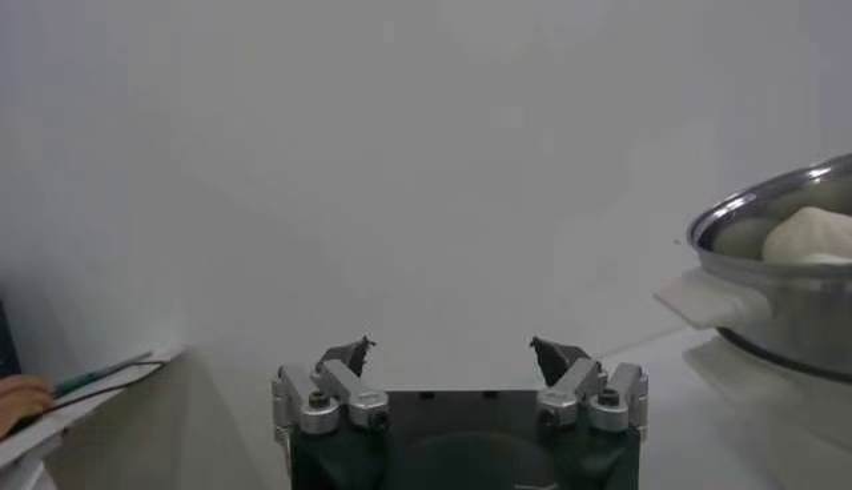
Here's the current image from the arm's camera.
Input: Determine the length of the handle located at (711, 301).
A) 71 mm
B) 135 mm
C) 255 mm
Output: A) 71 mm
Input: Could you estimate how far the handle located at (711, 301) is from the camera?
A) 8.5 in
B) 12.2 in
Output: B) 12.2 in
